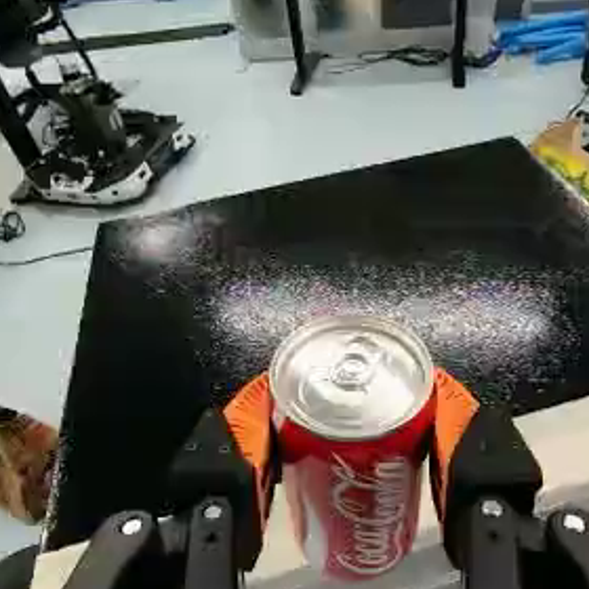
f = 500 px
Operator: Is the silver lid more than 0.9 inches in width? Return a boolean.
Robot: true
